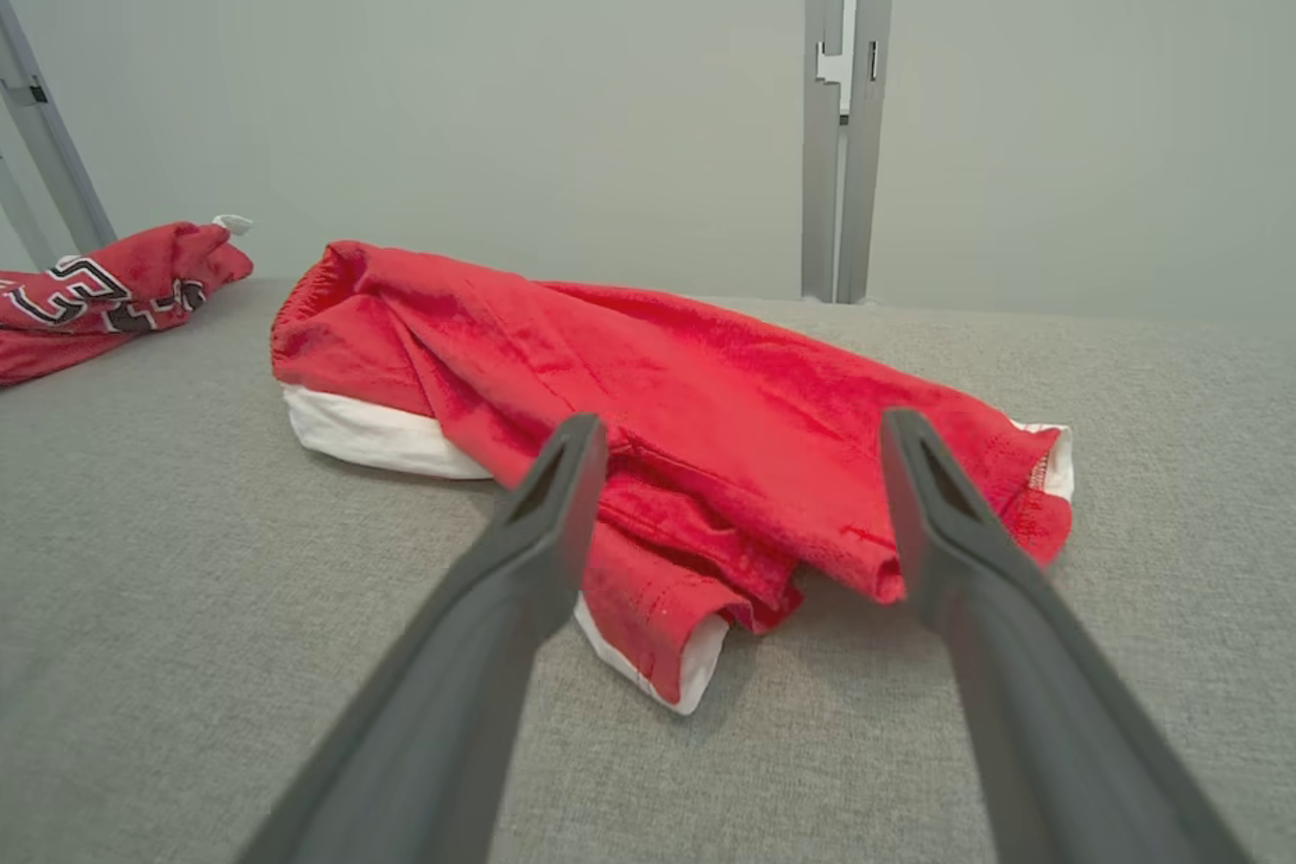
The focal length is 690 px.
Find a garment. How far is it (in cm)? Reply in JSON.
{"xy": [25, 324], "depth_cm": 41.2}
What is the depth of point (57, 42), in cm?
80.4
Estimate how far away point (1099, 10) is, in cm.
59.6
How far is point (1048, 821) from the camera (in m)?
0.056
